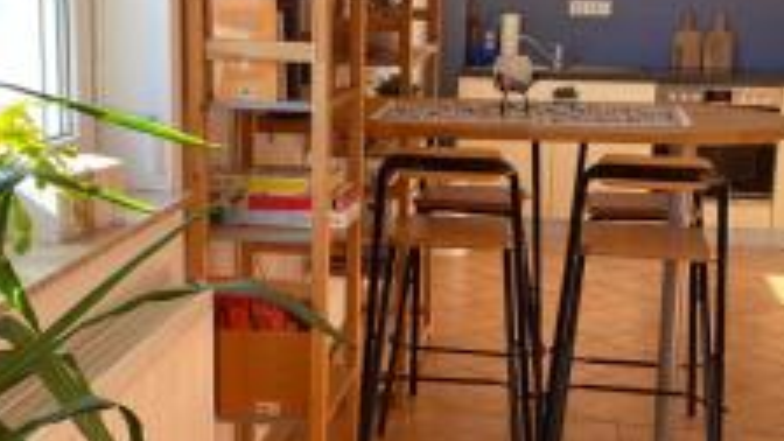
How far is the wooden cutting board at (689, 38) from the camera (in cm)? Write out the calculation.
Opposite edges: (689, 9), (686, 74)
Real size ≈ 35.7 cm
Size in pixels = √((689 - 686)² + (74 - 9)²) = 65 px
Focal length ≈ 1300 px
Depth = focal length × real size / size in pixels = 1300 × 35.7 / 65 = 714.0 cm
